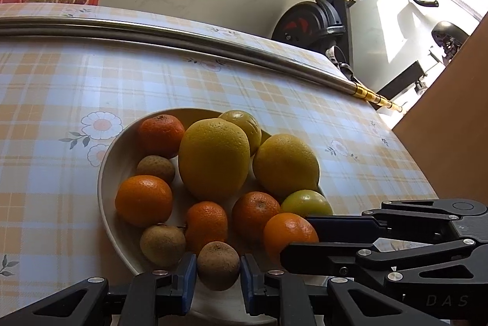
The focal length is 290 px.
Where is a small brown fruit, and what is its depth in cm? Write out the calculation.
Location: (218, 265)
Opposite edges: (218, 241), (218, 291)
Size in the image = 291 - 241 = 50 px
Actual size ≈ 2.6 cm
Distance = focal length * actual size / size in the image = 290 * 2.6 / 50 = 15.1 cm
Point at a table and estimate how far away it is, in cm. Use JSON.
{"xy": [7, 122], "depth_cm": 20.9}
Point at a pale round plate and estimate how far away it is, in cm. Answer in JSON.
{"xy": [105, 180], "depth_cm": 18.7}
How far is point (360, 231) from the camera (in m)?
0.178
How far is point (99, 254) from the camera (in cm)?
18.0
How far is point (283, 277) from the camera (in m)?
0.104
